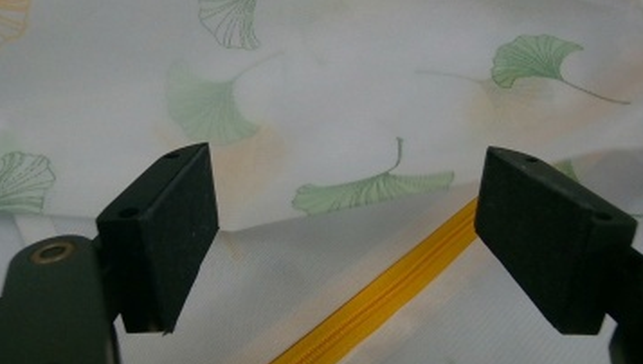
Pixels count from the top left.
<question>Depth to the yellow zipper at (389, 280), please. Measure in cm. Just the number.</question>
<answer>13.1</answer>
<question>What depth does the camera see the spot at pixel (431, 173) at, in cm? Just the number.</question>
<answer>15.4</answer>
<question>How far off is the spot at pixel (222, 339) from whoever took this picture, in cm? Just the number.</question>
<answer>11.9</answer>
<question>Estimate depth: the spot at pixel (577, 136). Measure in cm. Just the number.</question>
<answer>16.6</answer>
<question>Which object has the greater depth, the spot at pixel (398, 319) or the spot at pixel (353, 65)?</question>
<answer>spot at pixel (353, 65)</answer>
